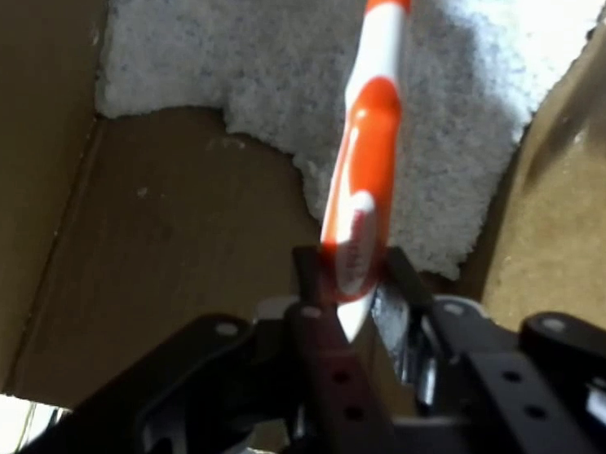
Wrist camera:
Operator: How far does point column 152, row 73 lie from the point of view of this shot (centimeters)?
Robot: 22.2 centimeters
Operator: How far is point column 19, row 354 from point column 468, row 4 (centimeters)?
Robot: 19.4 centimeters
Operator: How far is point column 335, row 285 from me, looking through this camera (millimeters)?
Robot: 150 millimeters
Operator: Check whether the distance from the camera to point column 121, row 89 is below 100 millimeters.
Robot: no
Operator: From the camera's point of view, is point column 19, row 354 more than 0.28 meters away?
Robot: no
